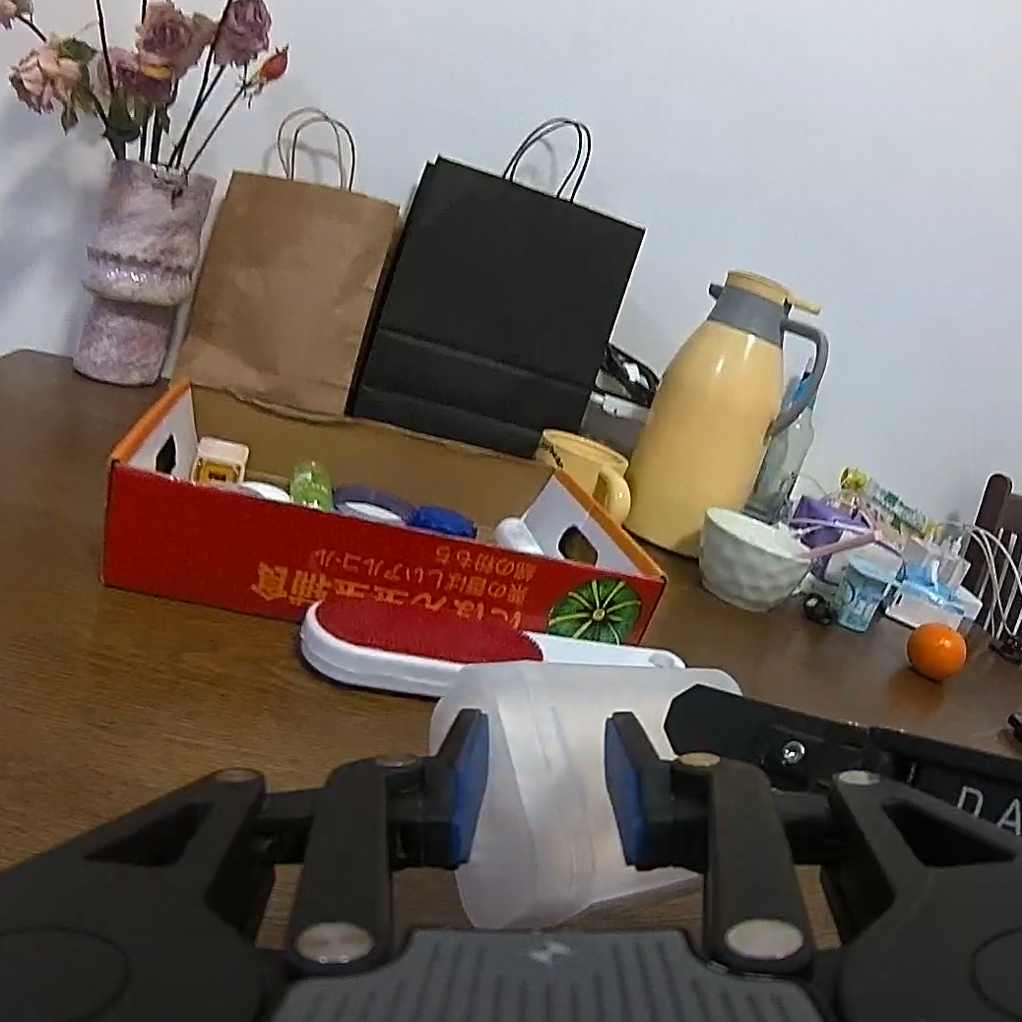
- From what you can see on screen, is the brown paper bag at (291, 286) up or down from the red cardboard box at (380, 571)?
= up
- Is the yellow jug at a larger or smaller distance from the camera than the red cardboard box at (380, 571)? Say farther or closer.
= farther
- camera-relative depth of the brown paper bag at (291, 286) versus the red cardboard box at (380, 571): farther or closer?
= farther
- In the image, should the white bowl at (754, 561) move up or down to reach the brown paper bag at (291, 286)?
= up
- The red cardboard box at (380, 571) doesn't move, so does the white bowl at (754, 561) have to travel farther from the camera or closer to the camera to get to it?
= closer
- which way must the brown paper bag at (291, 286) travel sideways to end up centred in the photo?
= right
- Down or up in the picture: which way must the black paper bag at (498, 305) go to end up at the orange at (936, 652)?
= down
